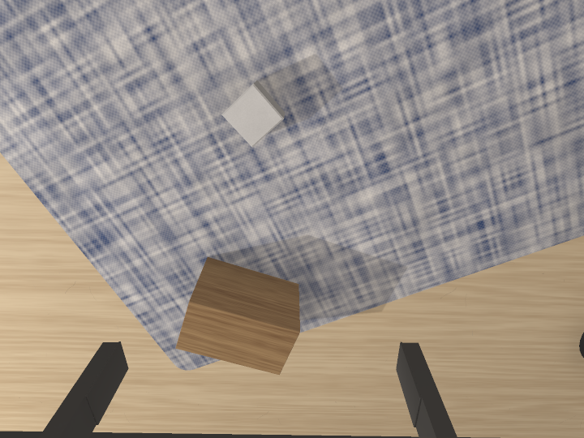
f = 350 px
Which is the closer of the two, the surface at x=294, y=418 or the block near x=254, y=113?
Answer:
block near x=254, y=113
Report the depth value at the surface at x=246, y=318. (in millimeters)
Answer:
269
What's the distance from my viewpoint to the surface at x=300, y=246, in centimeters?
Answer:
31.6
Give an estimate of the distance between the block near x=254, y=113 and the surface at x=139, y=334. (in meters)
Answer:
0.262
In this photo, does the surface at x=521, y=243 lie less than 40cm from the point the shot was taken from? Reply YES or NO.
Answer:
YES.
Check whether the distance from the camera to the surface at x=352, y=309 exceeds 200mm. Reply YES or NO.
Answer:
YES.
